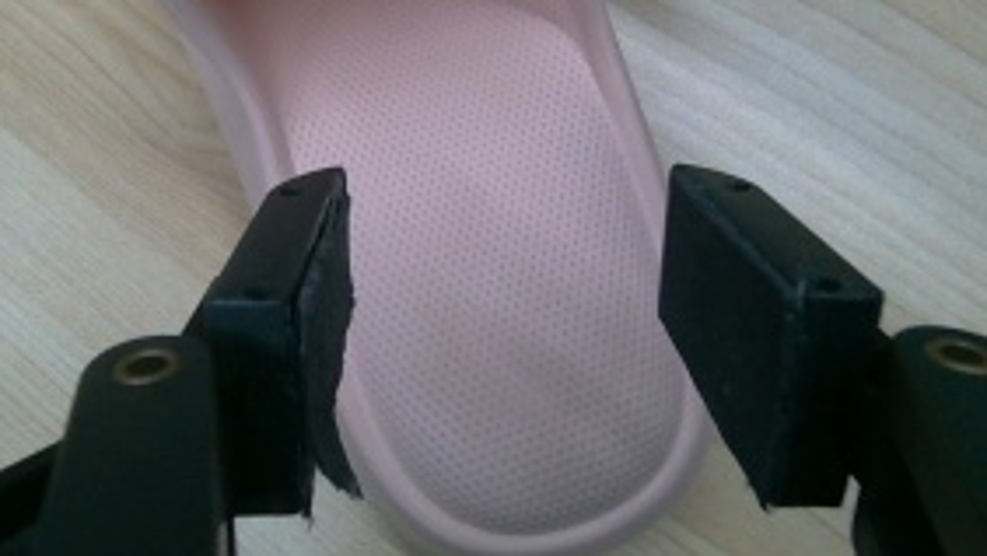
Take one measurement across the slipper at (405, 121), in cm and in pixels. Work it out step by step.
Physical span ≈ 8.7 cm
Opposite edges: (246, 189), (610, 35)
Span in the image = √((610 − 246)² + (189 − 35)²) = 395 px
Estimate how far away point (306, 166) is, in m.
0.165
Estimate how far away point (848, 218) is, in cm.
19.1
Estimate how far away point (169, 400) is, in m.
0.064
